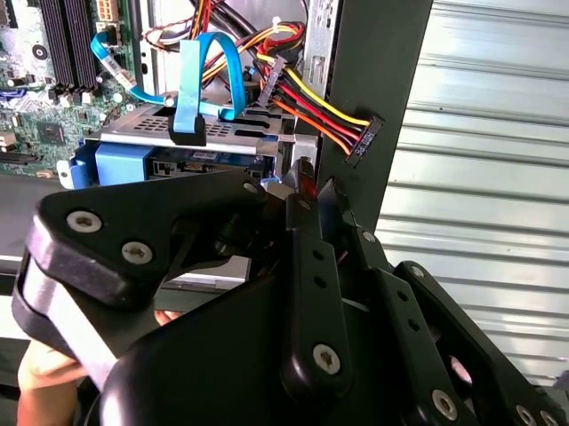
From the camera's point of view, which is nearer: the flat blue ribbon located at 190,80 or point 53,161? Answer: the flat blue ribbon located at 190,80
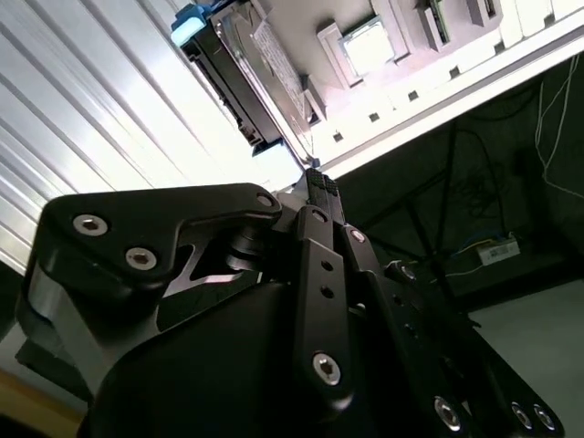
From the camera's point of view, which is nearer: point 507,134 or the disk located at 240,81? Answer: the disk located at 240,81
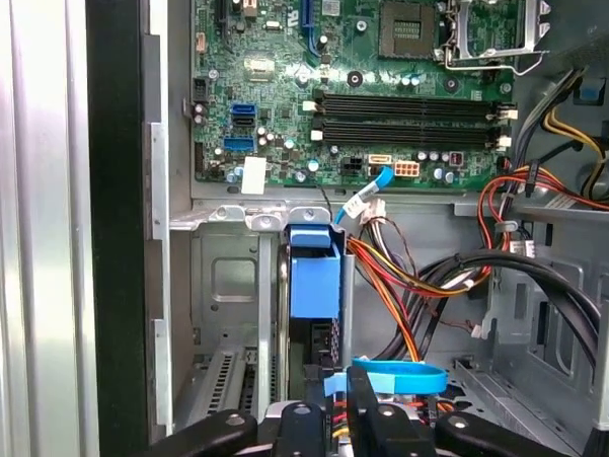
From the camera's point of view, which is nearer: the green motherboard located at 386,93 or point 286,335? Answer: point 286,335
